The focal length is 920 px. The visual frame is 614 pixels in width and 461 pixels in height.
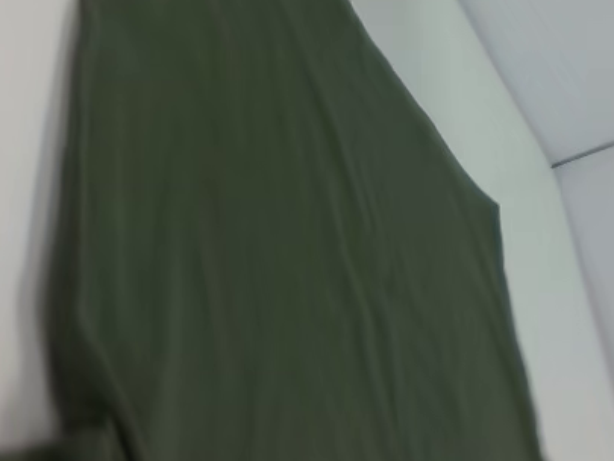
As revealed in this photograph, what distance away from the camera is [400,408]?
494mm

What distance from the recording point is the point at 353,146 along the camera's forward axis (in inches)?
23.04

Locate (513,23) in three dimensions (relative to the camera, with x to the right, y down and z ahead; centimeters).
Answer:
(24.7, -24.9, 111.8)

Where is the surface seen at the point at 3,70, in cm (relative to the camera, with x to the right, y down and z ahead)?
(-10.1, -5.3, 30.6)

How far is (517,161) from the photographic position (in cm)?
108.4

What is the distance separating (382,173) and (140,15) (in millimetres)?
253

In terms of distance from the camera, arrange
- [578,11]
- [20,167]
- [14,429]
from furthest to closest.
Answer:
[578,11] → [20,167] → [14,429]

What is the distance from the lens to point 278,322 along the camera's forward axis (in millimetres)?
410

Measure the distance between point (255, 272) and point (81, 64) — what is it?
0.389ft

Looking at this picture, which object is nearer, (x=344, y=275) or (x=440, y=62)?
(x=344, y=275)

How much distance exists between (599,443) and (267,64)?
1.908ft

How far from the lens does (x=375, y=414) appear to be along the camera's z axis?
18.18 inches

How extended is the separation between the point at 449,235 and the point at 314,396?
1.023 feet

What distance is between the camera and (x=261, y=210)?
0.44 meters

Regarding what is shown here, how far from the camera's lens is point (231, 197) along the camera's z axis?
1.360 ft

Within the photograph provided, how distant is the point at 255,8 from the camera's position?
1.703ft

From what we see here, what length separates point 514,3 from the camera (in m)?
1.10

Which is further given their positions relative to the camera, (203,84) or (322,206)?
(322,206)

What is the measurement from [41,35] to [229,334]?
0.14m

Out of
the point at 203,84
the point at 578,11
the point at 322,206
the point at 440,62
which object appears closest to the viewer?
the point at 203,84

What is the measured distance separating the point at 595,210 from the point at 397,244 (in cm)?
72.7

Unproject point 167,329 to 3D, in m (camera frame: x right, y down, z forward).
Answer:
(-0.050, 0.036, 0.331)

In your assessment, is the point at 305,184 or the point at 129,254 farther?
the point at 305,184
